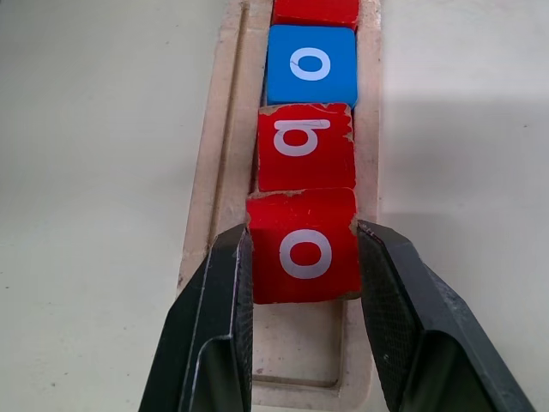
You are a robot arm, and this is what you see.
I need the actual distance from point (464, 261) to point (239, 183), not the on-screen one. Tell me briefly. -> 7.7 cm
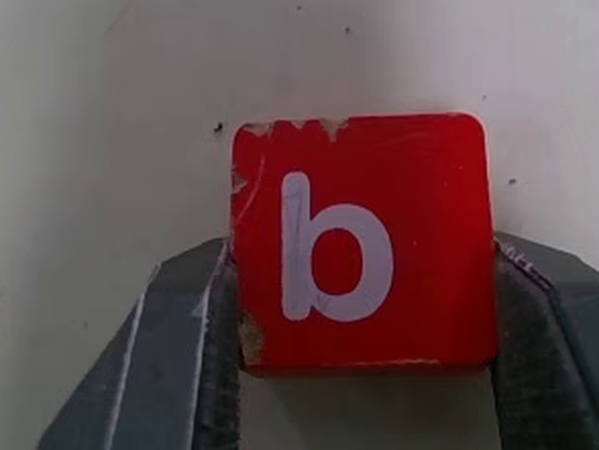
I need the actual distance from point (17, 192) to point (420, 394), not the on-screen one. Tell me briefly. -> 6.0 cm
